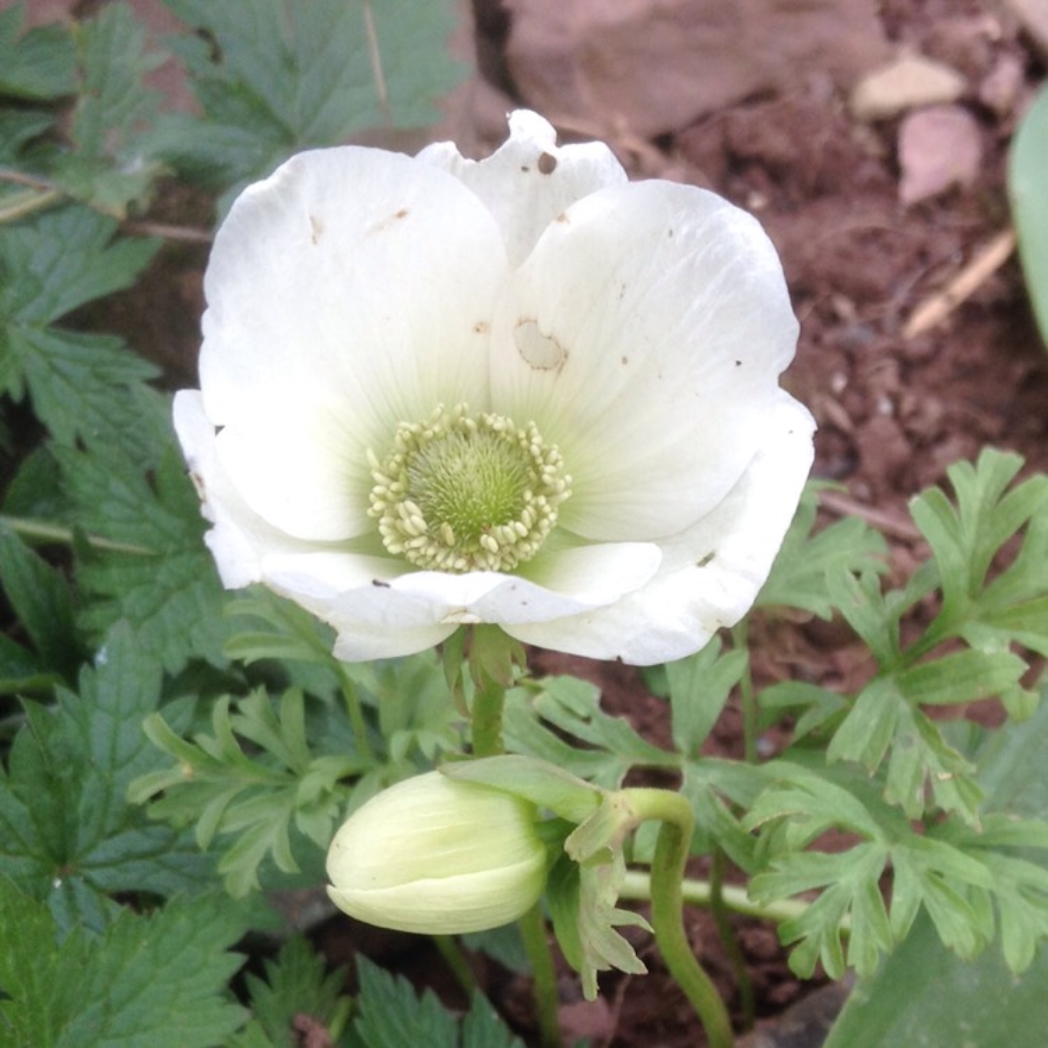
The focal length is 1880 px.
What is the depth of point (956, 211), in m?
0.376
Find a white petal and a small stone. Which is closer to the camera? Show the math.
White petal: at (449, 598), depth ≈ 18.0 cm
Small stone: at (904, 88), depth ≈ 38.5 cm
Compare the depths: 18.0 < 38.5
Closer: white petal
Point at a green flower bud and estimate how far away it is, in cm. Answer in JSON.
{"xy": [439, 858], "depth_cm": 18.5}
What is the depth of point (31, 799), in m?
0.232
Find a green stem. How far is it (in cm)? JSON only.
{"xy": [728, 894], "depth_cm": 26.1}
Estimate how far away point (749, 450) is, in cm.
19.6
